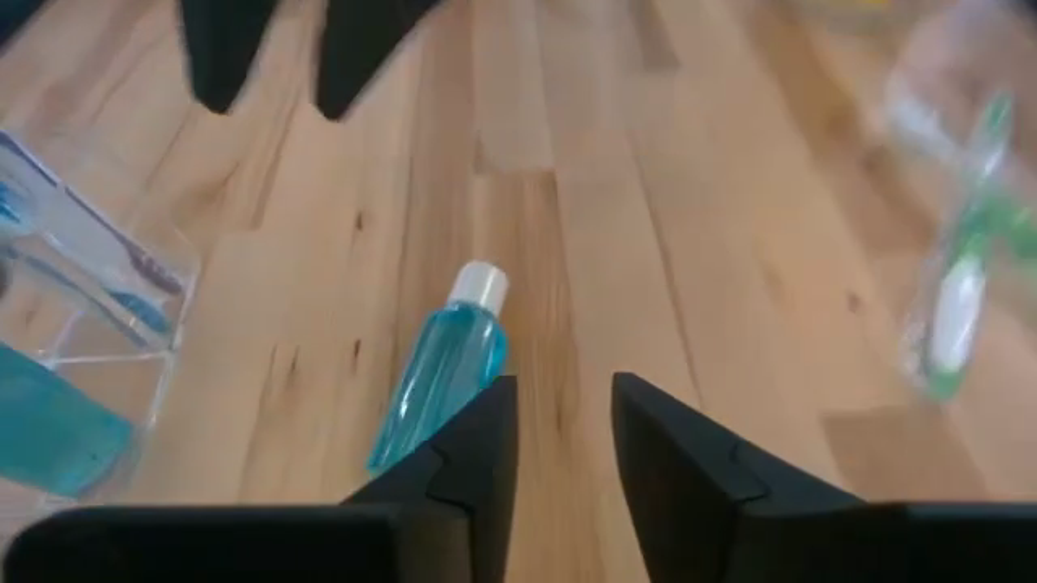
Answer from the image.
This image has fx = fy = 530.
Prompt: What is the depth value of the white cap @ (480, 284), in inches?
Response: 8.5 in

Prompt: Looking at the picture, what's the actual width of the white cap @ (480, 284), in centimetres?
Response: 2.1 cm

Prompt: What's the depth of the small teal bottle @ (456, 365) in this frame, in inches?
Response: 7.8 in

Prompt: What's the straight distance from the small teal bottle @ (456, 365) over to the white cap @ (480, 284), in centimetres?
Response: 3.7 cm

